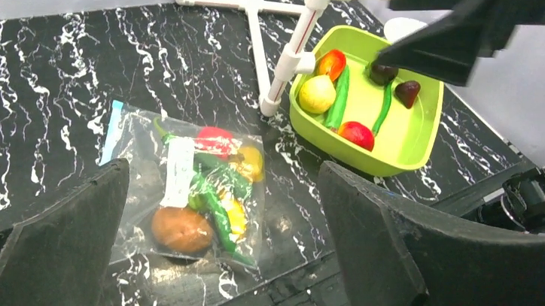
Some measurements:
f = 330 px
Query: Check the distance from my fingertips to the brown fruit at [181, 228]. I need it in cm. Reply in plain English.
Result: roughly 33.1 cm
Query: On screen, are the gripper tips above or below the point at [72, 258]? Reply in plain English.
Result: In the image, the gripper tips are above the point at [72, 258].
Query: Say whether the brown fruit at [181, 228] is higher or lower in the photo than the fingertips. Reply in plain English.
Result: In the photo, the brown fruit at [181, 228] appears lower than the fingertips.
